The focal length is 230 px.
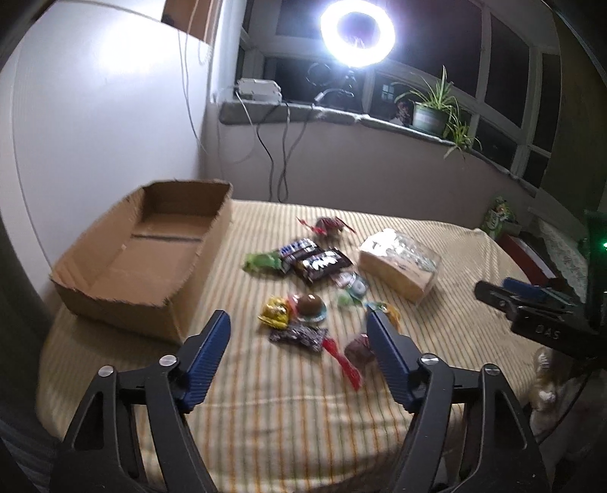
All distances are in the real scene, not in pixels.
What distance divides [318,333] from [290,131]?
0.62 m

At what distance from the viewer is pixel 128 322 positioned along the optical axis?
0.524 ft

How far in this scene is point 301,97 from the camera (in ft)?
4.17

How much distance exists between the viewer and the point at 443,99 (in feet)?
2.02

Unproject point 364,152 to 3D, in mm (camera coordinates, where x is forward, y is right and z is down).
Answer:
(686, 213, -318)

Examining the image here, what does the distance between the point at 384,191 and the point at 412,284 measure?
0.58 metres

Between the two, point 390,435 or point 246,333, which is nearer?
point 390,435

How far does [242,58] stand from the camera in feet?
3.22

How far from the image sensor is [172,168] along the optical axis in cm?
49.1

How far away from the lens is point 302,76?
117.9cm

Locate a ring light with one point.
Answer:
(356, 32)

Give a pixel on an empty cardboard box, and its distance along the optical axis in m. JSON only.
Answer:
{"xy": [144, 250], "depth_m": 0.283}

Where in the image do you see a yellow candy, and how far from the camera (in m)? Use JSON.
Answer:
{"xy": [273, 311], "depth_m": 0.224}

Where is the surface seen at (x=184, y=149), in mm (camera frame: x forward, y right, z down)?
(535, -306, -274)

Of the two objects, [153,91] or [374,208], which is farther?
[374,208]

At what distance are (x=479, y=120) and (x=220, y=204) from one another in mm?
1938

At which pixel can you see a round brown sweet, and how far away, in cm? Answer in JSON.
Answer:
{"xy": [309, 303], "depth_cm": 23.9}

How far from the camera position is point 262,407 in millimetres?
154

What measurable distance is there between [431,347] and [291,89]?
1.54m

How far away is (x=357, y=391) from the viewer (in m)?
0.17

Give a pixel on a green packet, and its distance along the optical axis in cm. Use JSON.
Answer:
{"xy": [262, 262], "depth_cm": 29.0}
